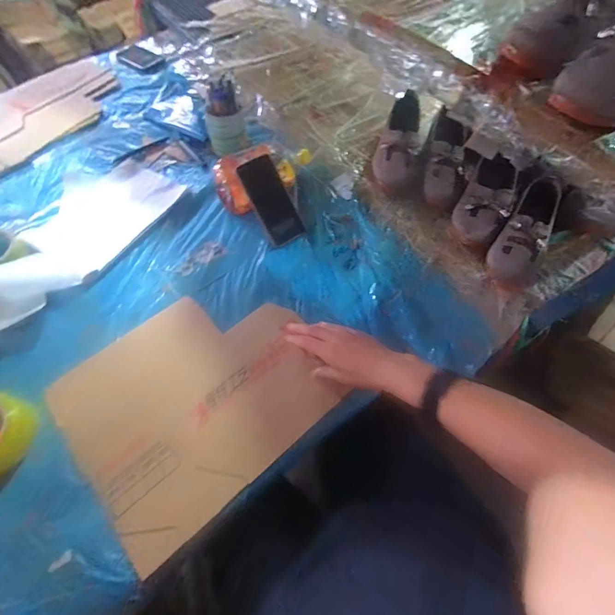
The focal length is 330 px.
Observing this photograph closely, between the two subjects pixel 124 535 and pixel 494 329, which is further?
pixel 494 329

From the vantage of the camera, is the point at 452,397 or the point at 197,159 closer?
the point at 452,397

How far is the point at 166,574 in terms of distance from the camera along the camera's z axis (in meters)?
0.457

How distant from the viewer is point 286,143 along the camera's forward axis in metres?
0.745

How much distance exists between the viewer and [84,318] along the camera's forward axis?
559mm

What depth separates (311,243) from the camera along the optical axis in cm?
63.3

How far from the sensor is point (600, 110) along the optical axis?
320mm

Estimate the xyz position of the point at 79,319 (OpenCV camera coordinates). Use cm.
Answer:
(-39.1, 2.1, 56.0)

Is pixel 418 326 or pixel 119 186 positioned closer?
pixel 418 326

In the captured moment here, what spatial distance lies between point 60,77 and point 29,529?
3.680 ft

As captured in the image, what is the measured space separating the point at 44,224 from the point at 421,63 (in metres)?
0.727

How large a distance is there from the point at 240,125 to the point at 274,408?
618 millimetres

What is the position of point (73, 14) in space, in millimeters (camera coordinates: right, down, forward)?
(-1252, -1567, 1740)

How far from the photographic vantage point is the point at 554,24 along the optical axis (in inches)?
13.93

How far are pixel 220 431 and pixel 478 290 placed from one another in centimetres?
48.3

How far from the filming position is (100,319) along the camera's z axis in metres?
0.563

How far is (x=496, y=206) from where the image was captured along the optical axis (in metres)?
0.567

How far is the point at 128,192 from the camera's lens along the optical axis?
0.709 metres

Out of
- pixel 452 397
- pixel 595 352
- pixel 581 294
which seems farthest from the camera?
pixel 595 352

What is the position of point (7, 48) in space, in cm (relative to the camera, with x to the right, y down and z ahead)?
(-171.6, -148.4, 186.5)

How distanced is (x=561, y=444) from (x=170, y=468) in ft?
1.555

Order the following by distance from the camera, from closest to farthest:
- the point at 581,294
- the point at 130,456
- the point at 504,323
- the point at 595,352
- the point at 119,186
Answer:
1. the point at 581,294
2. the point at 130,456
3. the point at 504,323
4. the point at 595,352
5. the point at 119,186

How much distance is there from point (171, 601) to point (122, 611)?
6.2 centimetres
